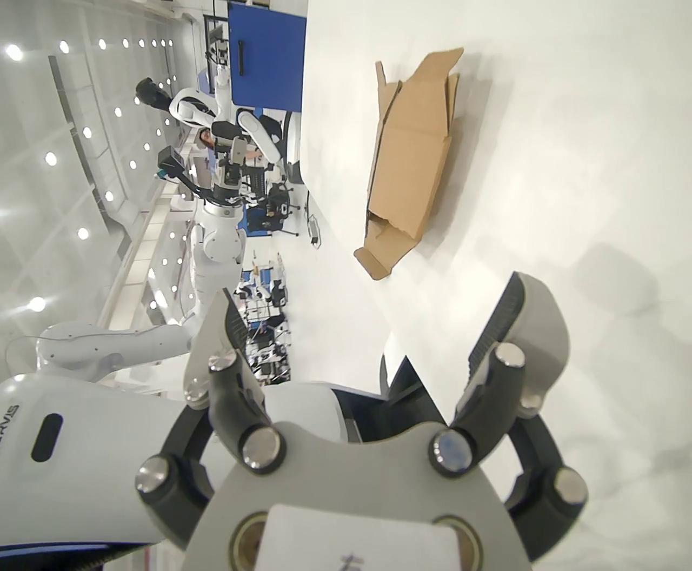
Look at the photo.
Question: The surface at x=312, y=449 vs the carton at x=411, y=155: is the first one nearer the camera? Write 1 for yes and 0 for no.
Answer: 1

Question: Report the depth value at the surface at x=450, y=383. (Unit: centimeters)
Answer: 23.8

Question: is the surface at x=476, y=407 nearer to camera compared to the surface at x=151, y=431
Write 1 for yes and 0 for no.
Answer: 1

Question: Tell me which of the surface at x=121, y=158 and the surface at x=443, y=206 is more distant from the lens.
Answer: surface at x=121, y=158

